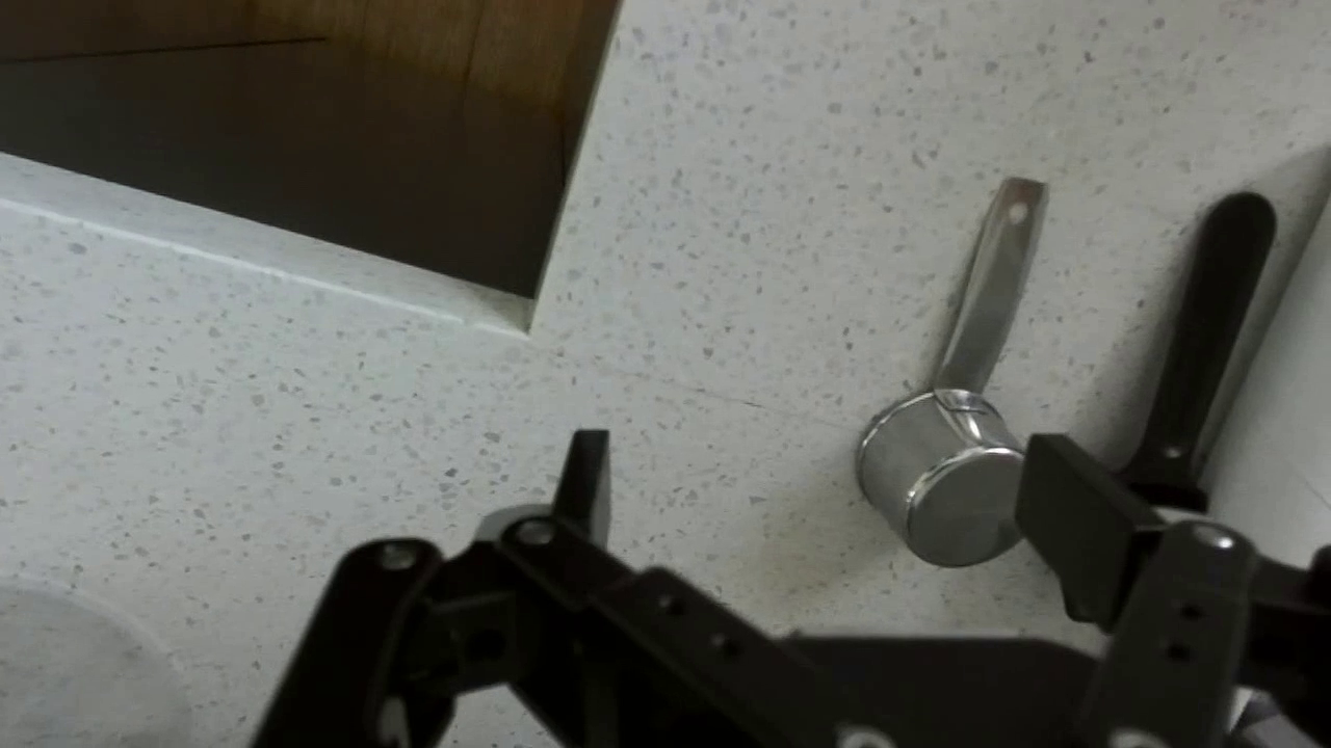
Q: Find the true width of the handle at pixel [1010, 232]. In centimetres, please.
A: 1.8 centimetres
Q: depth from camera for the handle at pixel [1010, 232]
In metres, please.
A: 0.233 metres
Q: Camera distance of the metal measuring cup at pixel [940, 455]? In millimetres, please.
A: 238 millimetres
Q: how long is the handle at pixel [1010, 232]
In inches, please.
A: 2.7 inches
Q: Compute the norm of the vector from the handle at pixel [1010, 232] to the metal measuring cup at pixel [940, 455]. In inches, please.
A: 2.8 inches
